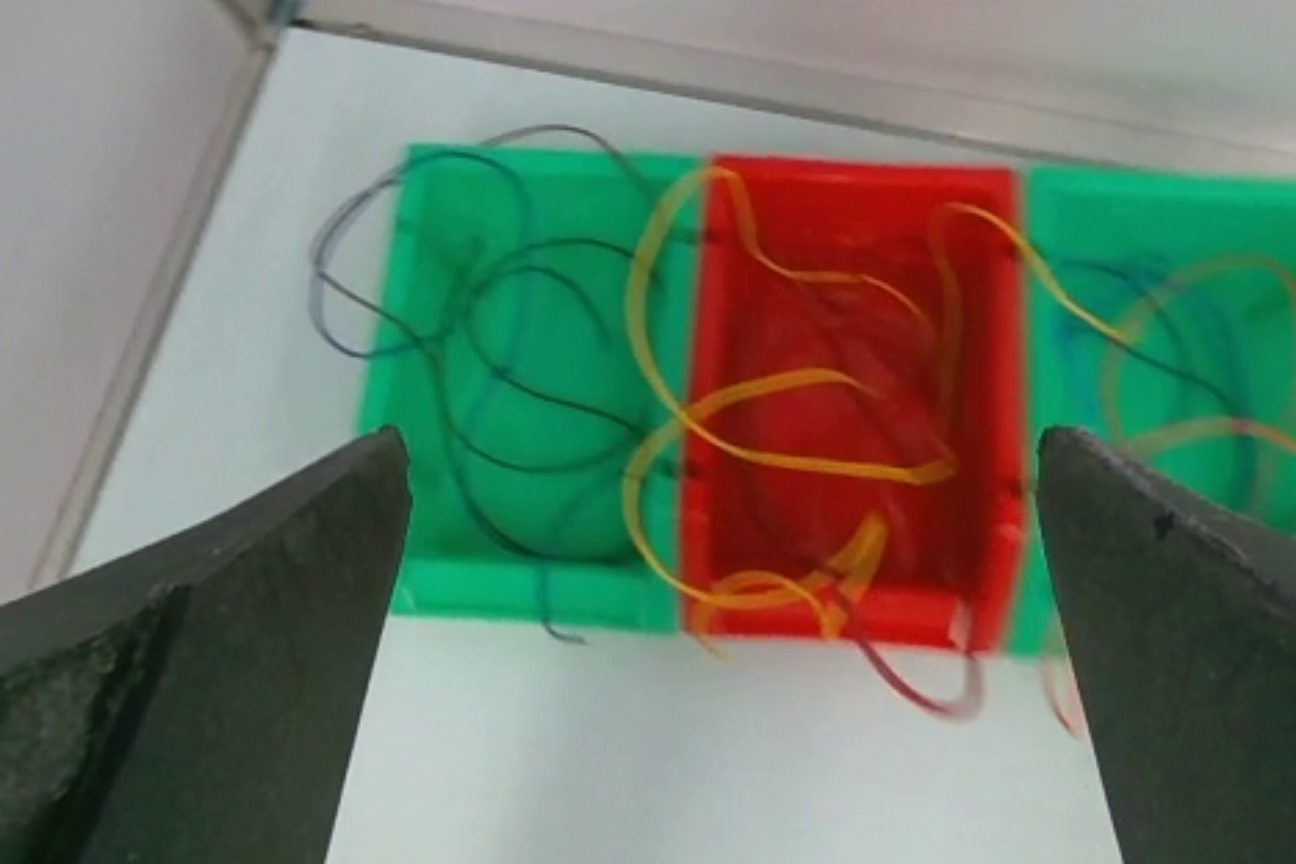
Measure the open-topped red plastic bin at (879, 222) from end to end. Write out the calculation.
Real size ≈ 17.6 cm
Edge pixels: (847, 631), (869, 164)
Size in pixels = √((869 - 847)² + (631 - 164)²) = 468 px
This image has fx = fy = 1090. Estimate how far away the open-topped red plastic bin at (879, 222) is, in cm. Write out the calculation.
Depth = focal length · real size / size in pixels = 1090 · 17.6 / 468 = 41.0 cm
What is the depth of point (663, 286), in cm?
41.3
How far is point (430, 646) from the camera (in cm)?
44.6
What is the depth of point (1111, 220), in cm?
41.8
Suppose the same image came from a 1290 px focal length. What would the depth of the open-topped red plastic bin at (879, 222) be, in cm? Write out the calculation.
Depth = focal length · real size / size in pixels = 1290 · 17.6 / 468 = 48.5 cm
